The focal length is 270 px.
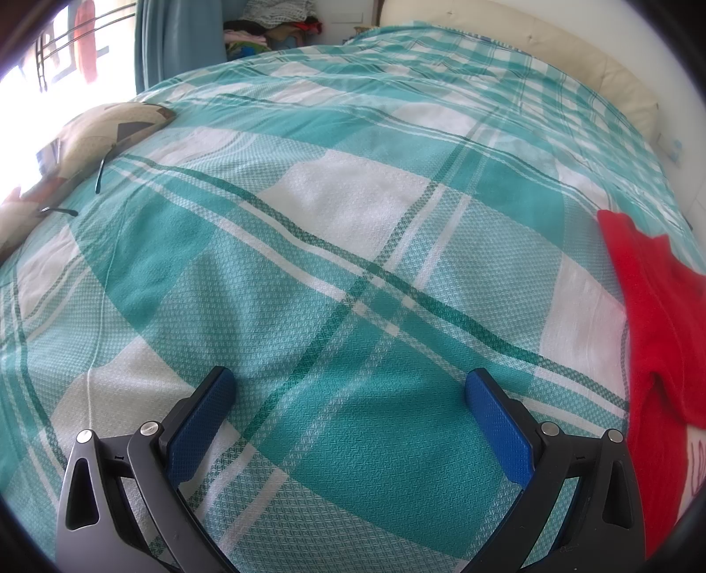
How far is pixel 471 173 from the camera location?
0.536 ft

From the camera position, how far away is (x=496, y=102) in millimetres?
400

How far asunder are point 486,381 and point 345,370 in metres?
0.052

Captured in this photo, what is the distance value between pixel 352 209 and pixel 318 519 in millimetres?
139

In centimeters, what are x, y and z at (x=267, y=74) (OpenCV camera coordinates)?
(-16.2, -42.7, 38.8)

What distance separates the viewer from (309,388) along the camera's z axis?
94 mm

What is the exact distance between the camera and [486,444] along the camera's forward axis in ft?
0.264

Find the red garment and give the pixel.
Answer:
(653,318)

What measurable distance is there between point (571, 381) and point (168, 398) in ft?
0.561

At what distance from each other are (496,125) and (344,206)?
24.8cm

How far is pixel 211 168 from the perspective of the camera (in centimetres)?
15.8

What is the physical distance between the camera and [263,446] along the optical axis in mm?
82

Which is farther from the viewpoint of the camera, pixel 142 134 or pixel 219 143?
pixel 142 134

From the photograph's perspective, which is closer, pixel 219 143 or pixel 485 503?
pixel 485 503

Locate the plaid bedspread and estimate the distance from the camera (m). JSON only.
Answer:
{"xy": [353, 229], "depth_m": 0.130}

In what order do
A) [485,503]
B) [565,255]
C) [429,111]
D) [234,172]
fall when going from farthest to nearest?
[429,111] → [234,172] → [565,255] → [485,503]

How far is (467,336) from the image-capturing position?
10.4 centimetres

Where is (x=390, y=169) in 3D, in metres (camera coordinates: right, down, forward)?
(0.026, -0.079, 0.160)

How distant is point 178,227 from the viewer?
129mm
